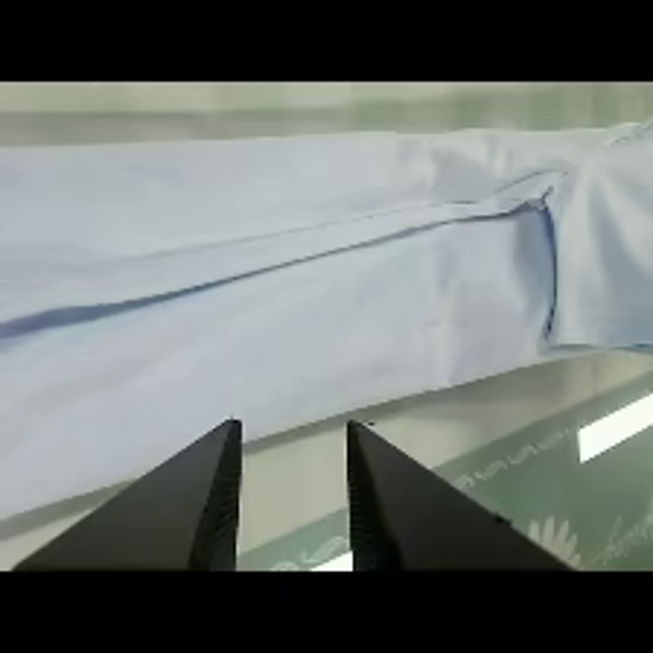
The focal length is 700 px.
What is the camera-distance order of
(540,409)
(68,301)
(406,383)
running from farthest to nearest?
(540,409), (406,383), (68,301)

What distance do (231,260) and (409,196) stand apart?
0.394 feet

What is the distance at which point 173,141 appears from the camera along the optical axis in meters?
0.285

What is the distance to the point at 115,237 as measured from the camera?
0.271 m

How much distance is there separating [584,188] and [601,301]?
8.4 centimetres

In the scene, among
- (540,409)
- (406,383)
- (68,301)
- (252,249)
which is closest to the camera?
(68,301)

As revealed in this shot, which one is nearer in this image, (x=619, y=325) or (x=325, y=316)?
(x=325, y=316)

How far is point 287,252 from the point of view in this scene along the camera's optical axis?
0.325m

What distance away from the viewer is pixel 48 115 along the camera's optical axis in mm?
252

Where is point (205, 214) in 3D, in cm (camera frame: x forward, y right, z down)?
(29.6, -4.2, -5.2)

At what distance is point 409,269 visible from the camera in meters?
0.379

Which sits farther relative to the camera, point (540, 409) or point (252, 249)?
point (540, 409)

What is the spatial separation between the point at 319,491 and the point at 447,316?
128mm

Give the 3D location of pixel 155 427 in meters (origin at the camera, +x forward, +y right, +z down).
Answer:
(0.288, -0.061, 0.037)

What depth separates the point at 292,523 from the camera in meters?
0.340

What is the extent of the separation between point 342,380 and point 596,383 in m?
0.256

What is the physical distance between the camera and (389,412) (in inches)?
14.87

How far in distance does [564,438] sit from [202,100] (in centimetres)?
34.8

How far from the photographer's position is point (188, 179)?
29.0 centimetres

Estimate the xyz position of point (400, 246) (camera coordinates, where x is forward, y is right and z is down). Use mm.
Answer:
(374, 52, -49)

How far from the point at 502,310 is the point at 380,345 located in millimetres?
110

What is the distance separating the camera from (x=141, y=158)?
0.906ft
